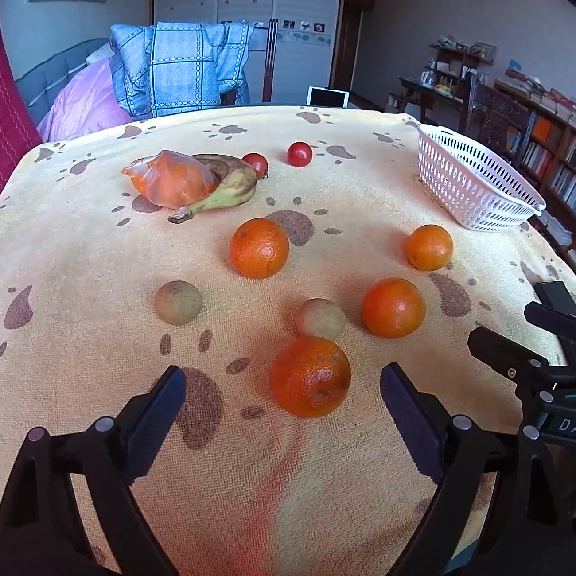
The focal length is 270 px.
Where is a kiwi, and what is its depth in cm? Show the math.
Pixel: (321, 318)
Opposite edges: (296, 315), (345, 322)
Size in pixels = √((345 − 296)² + (322 − 315)²) = 49 px
Actual size ≈ 2.8 cm
Depth = focal length × actual size / size in pixels = 270 × 2.8 / 49 = 15.4 cm
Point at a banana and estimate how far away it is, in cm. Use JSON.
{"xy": [223, 190], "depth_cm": 19.7}
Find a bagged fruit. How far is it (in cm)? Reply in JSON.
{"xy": [172, 179], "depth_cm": 18.4}
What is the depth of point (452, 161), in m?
0.210
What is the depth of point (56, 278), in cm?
16.6
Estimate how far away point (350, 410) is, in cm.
13.8
